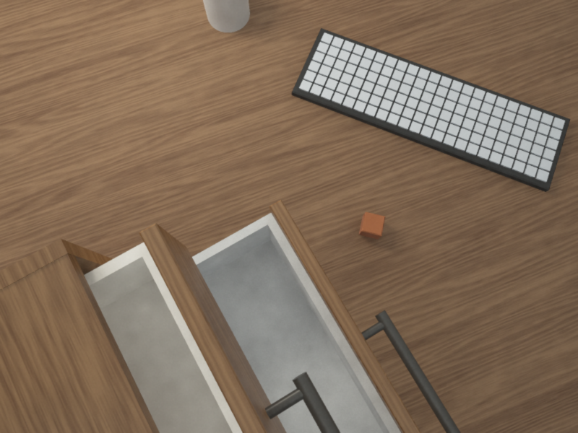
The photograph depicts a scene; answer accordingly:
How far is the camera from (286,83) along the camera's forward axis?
779mm

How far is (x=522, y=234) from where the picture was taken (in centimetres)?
72.0

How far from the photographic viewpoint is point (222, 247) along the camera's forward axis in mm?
412

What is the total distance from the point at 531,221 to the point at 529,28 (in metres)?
0.344

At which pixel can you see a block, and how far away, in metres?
[372, 225], 0.692 metres

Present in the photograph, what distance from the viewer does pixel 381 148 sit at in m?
0.753

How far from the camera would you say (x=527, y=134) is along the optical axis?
0.740 meters

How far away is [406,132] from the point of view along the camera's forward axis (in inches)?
29.29

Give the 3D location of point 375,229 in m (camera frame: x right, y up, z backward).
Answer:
(0.128, -0.019, -0.690)

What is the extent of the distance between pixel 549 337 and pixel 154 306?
59.2 centimetres

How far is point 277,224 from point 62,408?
0.221m

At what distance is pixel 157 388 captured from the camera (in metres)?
0.354

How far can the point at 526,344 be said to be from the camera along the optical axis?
2.237 feet

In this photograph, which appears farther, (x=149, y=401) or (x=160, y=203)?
(x=160, y=203)

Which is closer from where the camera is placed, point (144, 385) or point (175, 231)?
point (144, 385)

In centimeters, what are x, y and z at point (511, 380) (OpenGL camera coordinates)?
(32.0, -23.7, -67.0)

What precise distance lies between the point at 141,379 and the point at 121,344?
3.2 cm

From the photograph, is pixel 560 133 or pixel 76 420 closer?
pixel 76 420
